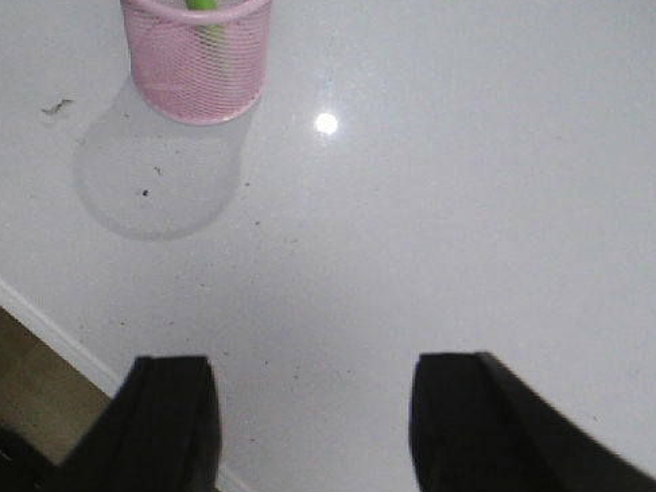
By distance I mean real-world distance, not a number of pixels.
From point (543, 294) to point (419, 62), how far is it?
6.63 inches

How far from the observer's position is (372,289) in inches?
14.79

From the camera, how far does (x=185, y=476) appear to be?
0.09 metres

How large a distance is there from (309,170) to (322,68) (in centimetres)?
7.5

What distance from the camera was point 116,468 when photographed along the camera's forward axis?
0.280 feet

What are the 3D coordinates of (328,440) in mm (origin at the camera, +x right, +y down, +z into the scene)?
(0, 99, 342)

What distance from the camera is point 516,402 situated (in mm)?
97

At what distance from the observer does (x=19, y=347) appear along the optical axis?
1.03 metres

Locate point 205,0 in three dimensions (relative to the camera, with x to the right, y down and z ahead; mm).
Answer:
(-60, -120, 321)

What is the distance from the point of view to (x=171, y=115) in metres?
0.39

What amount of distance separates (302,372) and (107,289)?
4.44 inches

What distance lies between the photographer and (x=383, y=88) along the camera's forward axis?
42.6cm

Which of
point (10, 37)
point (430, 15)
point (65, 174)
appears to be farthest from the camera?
point (430, 15)

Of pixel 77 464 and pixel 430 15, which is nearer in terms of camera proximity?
pixel 77 464

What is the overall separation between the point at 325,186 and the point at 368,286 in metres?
0.07

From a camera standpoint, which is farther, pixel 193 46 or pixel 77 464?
pixel 193 46

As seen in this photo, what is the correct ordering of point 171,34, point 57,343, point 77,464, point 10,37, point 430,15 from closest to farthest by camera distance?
point 77,464, point 171,34, point 57,343, point 10,37, point 430,15

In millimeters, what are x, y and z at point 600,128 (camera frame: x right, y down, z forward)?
(177, -77, 442)

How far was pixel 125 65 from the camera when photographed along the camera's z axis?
0.40 m

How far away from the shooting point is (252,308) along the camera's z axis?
0.36 metres

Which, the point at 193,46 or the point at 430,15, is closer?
the point at 193,46

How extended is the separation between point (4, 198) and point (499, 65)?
1.049 feet

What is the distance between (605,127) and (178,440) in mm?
419
